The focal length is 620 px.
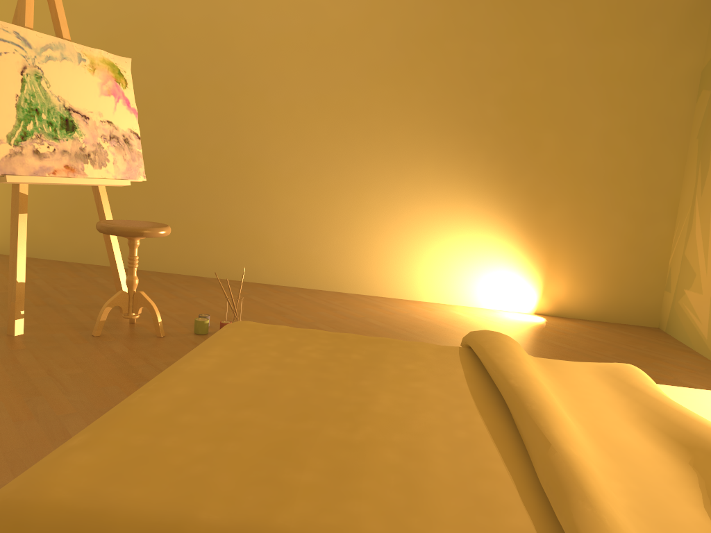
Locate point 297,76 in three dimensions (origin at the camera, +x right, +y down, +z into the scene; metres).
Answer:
(-0.42, -1.39, 4.50)

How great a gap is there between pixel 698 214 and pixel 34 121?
3.94 metres

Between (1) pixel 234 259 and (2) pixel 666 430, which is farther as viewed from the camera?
(1) pixel 234 259

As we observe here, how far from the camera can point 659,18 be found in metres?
4.18

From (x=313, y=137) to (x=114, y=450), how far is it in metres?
3.79

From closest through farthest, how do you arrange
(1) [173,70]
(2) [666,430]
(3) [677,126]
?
1. (2) [666,430]
2. (3) [677,126]
3. (1) [173,70]

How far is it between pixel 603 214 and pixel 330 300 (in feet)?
6.69

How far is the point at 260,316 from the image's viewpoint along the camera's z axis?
3.70m

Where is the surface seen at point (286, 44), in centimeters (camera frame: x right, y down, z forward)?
(-50, -162, 448)

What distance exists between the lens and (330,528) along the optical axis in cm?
81

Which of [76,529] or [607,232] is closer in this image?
[76,529]

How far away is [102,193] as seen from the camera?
3.42 m

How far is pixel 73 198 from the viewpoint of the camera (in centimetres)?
482

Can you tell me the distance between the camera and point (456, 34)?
434 cm

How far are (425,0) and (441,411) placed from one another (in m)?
3.77

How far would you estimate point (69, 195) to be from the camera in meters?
4.81

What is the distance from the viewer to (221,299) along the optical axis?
4.05 m

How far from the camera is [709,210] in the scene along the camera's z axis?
3.86m

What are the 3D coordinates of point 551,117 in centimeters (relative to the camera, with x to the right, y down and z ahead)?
(138, -105, 435)

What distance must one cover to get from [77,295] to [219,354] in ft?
8.80

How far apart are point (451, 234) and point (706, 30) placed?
7.15ft

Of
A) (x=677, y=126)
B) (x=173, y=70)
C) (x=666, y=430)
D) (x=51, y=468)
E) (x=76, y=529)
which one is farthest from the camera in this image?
(x=173, y=70)

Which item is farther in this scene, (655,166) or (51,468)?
(655,166)
